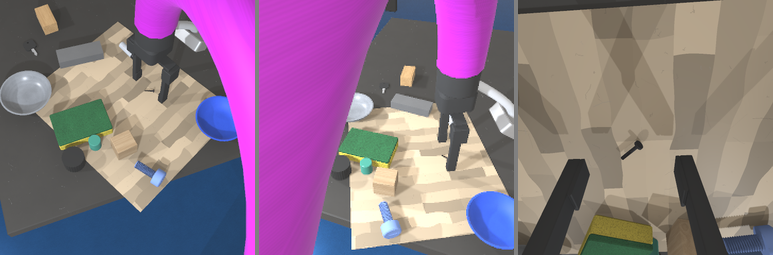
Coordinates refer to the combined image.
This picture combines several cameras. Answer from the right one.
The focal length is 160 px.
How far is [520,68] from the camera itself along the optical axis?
93 mm

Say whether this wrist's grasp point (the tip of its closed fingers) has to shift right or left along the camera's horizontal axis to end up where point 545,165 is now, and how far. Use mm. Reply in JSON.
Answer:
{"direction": "left", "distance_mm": 73}

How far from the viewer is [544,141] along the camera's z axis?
4.78 inches

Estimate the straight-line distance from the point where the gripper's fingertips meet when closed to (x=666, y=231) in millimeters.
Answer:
135

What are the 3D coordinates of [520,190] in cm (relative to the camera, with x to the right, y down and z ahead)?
(-11.9, 6.0, 15.4)

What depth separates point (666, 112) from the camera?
108mm

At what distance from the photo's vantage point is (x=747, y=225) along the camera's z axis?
0.19m

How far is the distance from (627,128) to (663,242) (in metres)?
0.18

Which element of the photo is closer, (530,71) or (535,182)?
(530,71)

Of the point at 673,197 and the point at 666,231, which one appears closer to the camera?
the point at 673,197

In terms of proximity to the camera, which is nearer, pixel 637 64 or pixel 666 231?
pixel 637 64

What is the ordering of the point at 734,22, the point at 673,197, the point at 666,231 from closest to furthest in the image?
the point at 734,22
the point at 673,197
the point at 666,231

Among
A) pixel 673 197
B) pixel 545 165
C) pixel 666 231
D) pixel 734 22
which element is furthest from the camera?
pixel 666 231

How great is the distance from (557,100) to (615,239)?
0.14 m

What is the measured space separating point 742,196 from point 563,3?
203 mm

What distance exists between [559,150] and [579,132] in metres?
0.03

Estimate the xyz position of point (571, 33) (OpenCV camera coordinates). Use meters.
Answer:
(-0.038, -0.048, 0.083)

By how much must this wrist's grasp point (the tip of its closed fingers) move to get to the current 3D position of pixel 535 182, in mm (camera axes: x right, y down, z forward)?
(-90, 24, 35)

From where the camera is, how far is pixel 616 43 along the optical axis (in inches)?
3.37

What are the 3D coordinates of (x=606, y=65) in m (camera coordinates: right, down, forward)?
(-0.022, -0.035, 0.092)

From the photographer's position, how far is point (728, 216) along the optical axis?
17.9 centimetres

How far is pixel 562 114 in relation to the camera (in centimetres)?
10.9

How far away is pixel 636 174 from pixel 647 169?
0.01 meters

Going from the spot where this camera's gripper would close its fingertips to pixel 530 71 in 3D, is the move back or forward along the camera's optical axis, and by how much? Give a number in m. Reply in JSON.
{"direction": "back", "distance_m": 0.019}

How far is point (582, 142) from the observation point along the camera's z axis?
12.2cm

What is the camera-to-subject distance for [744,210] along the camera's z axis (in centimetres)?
17.3

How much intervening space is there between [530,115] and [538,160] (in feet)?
0.14
